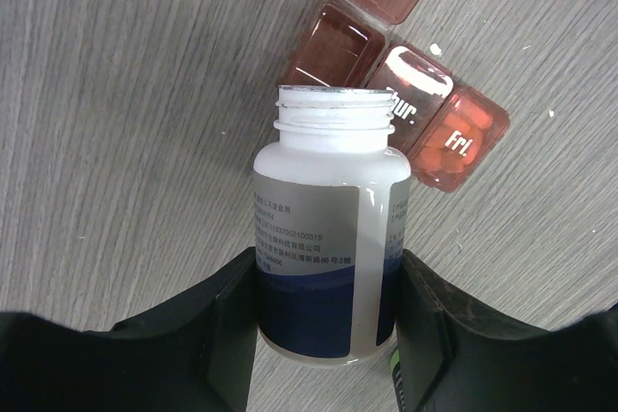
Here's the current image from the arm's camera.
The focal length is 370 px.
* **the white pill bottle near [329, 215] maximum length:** 0.083 m
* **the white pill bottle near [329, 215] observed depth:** 0.100 m
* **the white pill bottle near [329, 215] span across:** 0.045 m
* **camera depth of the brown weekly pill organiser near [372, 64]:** 0.133 m
